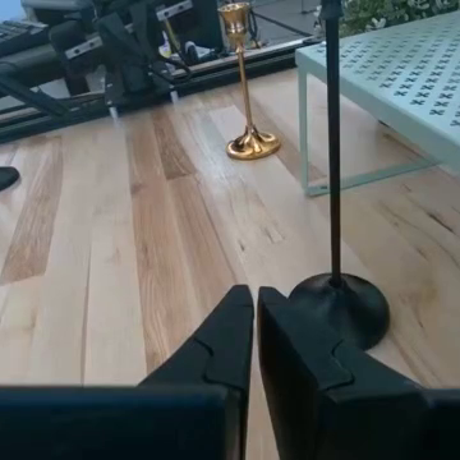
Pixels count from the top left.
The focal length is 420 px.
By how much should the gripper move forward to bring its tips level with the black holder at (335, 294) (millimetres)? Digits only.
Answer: 139
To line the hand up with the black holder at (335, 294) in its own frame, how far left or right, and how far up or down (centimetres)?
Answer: right by 6.6, then down by 7.5
